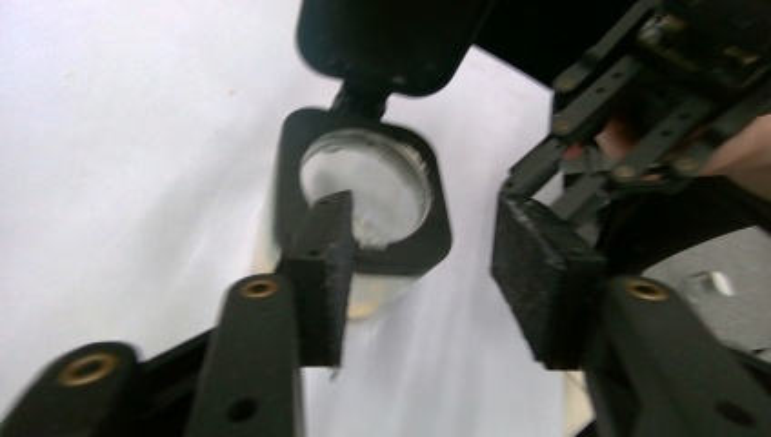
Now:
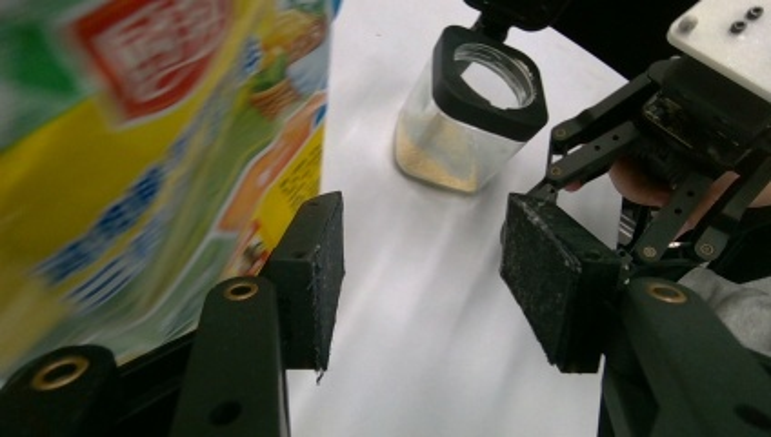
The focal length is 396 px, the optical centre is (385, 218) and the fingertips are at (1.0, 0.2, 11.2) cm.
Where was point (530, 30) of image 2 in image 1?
[418, 95]
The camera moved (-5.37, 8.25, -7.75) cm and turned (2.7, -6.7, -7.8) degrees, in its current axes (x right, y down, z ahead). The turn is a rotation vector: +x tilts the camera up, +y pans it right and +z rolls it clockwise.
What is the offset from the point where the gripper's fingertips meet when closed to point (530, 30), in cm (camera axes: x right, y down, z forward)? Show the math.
In image 1: (418, 95)
Lens distortion: small
Without the rotation = (418, 95) rotated by (-2.7, 6.7, 7.8) degrees = (480, 122)
Parallax in y = 122 - 30 = 92 px
Pixels from centre = 122 - 218 = -96 px
Depth = (focal length * move down - pixels from centre * move ahead) / parallax = (396 * 8.25 - (-96) * (-7.75)) / 92 = (3267 - 744) / 92 = 2523 / 92 = 27.4 cm
Right of the camera = (x - centre x) * depth / focal length = (530 - 385) * 27.4 / 396 = 10.0 cm
Down from the camera = (y - centre y) * depth / focal length = (30 - 218) * 27.4 / 396 = -13.0 cm
Offset = (right, down, depth) - fingertips = (10.0, -13.0, 27.4) - (1.0, 0.2, 11.2) = (9.0, -13.2, 16.2) cm
Between the fingers? no
